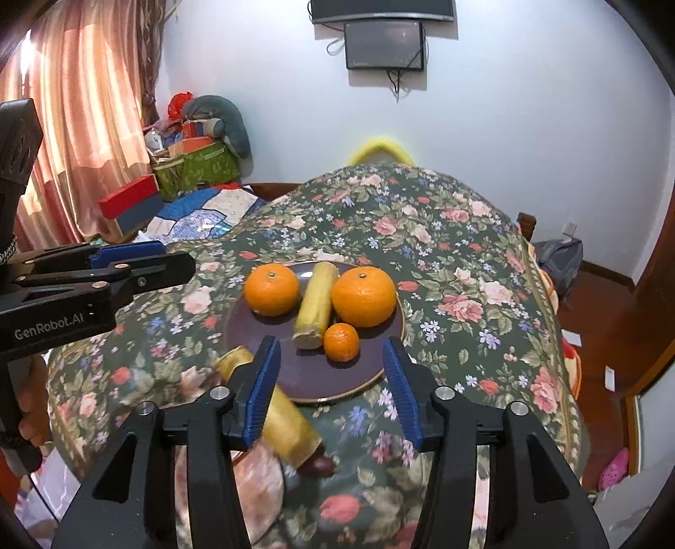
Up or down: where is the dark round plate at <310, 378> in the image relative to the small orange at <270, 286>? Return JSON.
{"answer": "down"}
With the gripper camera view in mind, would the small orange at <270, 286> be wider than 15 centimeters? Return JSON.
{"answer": false}
